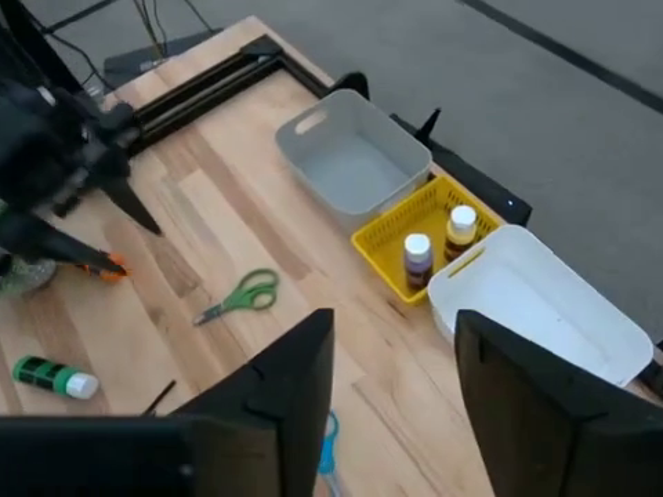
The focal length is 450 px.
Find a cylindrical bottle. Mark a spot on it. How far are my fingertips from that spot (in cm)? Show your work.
Where the fingertips would meet: at (397, 326), depth ≈ 10.9 cm
Cylindrical bottle: at (54, 377), depth ≈ 52.5 cm
Ahead = object depth - fingertip depth = 52.5 - 10.9 = 41.6 cm
Right of the fingertips ≈ -36.4 cm
Down from the fingertips ≈ 13.3 cm
Straight-line distance = sqrt(ahead^2 + right^2 + down^2) = sqrt(41.6^2 + (-36.4)^2 + 13.3^2) = 56.9 cm
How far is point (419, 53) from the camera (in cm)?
209.8
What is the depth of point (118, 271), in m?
0.370
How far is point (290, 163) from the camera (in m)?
0.614
